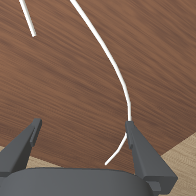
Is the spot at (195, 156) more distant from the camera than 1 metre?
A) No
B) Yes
B) Yes
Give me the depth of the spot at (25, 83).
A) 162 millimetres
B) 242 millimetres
B) 242 millimetres
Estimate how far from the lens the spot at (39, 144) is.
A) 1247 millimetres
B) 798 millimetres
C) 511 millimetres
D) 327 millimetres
D) 327 millimetres
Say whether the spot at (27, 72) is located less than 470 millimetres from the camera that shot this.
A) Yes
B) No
A) Yes
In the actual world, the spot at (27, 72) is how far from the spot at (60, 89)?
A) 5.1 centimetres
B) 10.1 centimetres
A) 5.1 centimetres
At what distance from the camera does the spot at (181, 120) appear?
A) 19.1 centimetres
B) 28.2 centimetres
B) 28.2 centimetres
